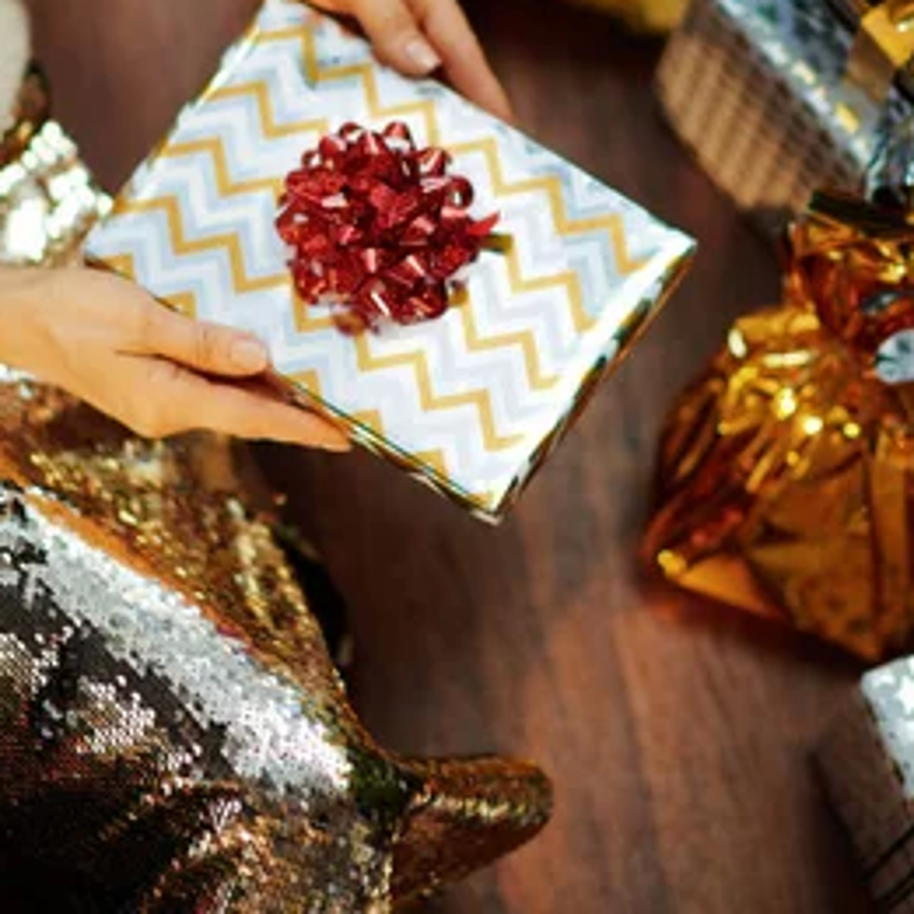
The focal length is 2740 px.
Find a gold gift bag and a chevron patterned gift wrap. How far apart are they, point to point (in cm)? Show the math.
Gold gift bag: pixel (838, 435), depth ≈ 146.2 cm
Chevron patterned gift wrap: pixel (393, 372), depth ≈ 123.5 cm
Gap in the image plane ≈ 23.7 cm
Depth gap = 146.2 - 123.5 = 22.7 cm
Total distance = √(gap in the image plane² + depth gap²) = √(23.7² + 22.7²) = 32.8 cm
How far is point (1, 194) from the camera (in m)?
1.361
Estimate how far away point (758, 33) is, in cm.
149.1
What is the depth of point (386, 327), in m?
1.240
